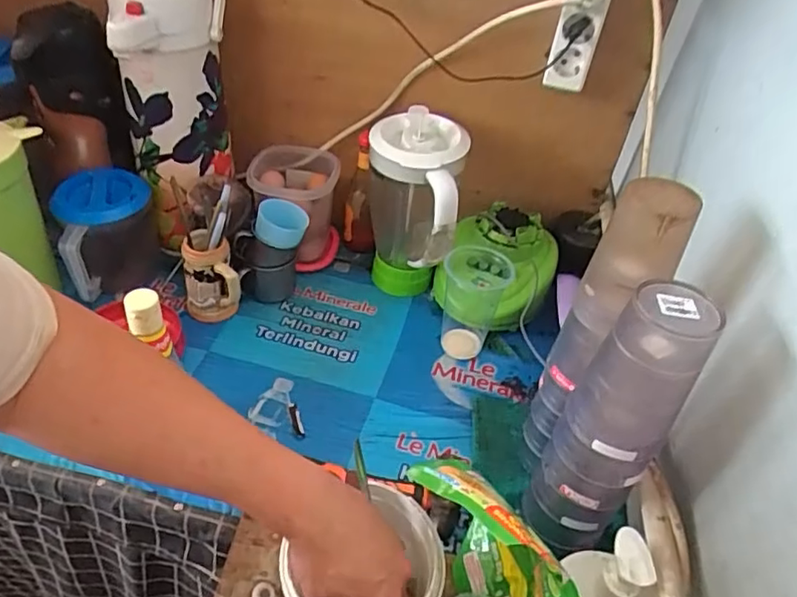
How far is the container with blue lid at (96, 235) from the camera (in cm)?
90.4
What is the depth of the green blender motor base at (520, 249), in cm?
89.1
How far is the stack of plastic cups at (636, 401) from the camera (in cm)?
52.6
